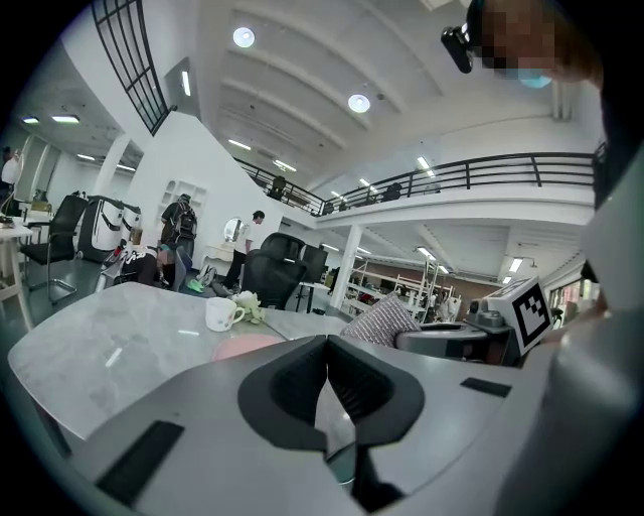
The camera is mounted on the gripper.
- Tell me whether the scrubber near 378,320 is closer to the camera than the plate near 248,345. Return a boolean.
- True
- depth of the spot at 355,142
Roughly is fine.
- The spot at 355,142 sits about 4.4 meters away.
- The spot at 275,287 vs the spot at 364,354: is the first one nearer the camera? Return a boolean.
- False
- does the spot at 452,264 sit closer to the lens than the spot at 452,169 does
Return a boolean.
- False
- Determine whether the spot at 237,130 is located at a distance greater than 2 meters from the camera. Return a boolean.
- True
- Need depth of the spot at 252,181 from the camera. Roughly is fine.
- Looks like 3.3 meters.
